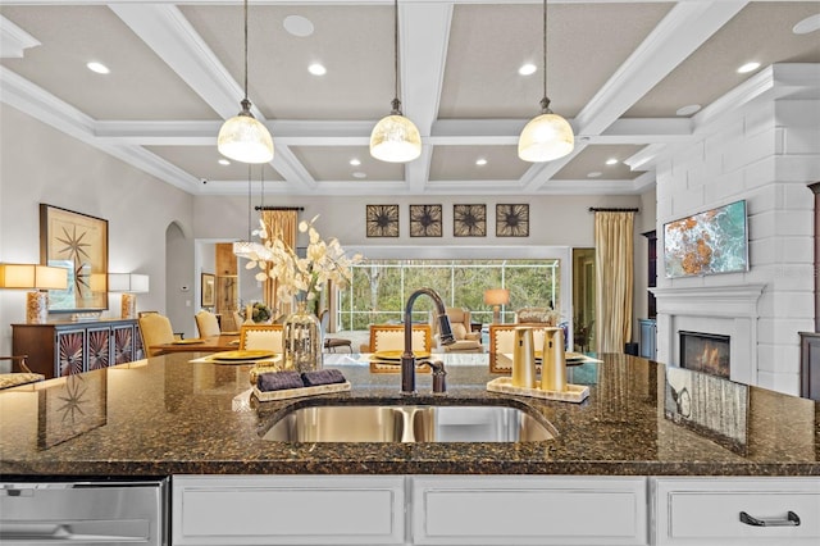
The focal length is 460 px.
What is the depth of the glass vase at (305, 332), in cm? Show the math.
Endpoints: (302, 300), (302, 372)
Actual span ≈ 25.8 cm
Span in pixels = 372 − 300 = 72 px
Depth = focal length × actual span ÷ span in pixels = 460 × 25.8 ÷ 72 = 164.8 cm
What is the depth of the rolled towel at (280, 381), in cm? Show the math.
Endpoints: (255, 384), (303, 380)
Actual span ≈ 14.4 cm
Span in pixels = √((303 − 255)² + (384 − 380)²) = 48 px
Depth = focal length × actual span ÷ span in pixels = 460 × 14.4 ÷ 48 = 138.0 cm
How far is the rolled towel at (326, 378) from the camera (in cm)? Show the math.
Endpoints: (301, 379), (343, 375)
Actual span ≈ 13.7 cm
Span in pixels = √((343 − 301)² + (379 − 375)²) = 42 px
Depth = focal length × actual span ÷ span in pixels = 460 × 13.7 ÷ 42 = 150.0 cm
